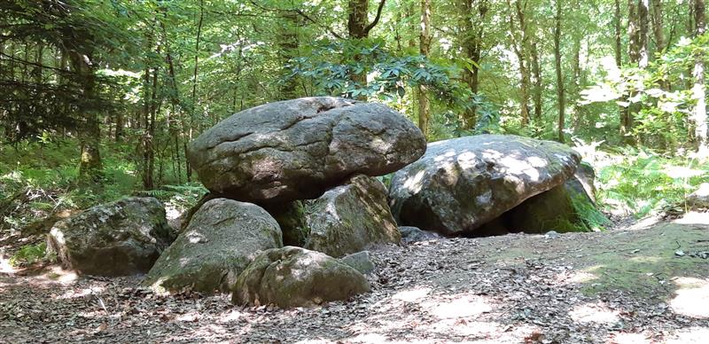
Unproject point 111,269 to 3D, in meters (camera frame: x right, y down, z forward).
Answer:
(-3.20, 1.28, 6.05)

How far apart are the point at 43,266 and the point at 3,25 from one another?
10.8 feet

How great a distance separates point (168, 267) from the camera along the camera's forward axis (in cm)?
549

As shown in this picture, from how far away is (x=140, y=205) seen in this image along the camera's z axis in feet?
22.0

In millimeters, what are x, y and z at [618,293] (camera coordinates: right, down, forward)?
(2299, 1055, 4012)

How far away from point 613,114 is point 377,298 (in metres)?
22.1

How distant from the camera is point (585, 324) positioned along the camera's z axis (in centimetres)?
348

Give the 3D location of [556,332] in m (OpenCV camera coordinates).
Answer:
(1.47, 1.17, 3.35)

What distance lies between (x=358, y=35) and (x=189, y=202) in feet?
17.6

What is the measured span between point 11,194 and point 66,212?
104 cm

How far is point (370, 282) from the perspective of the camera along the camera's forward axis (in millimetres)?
5129

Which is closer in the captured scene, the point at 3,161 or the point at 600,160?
the point at 3,161

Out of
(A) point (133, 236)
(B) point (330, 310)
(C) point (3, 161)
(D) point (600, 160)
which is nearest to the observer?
(B) point (330, 310)

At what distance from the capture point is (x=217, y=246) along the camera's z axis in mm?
5578

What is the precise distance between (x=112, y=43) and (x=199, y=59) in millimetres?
6185

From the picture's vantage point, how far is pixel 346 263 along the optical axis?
5.48m

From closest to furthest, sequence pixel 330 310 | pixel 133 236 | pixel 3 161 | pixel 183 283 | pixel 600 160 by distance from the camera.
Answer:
1. pixel 330 310
2. pixel 183 283
3. pixel 133 236
4. pixel 3 161
5. pixel 600 160

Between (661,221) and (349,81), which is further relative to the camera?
(349,81)

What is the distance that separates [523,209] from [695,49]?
163 inches

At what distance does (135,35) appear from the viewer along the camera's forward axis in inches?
281

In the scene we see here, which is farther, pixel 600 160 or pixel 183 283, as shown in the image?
pixel 600 160

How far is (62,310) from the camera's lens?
4770 millimetres

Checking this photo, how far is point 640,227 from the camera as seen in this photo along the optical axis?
6816mm
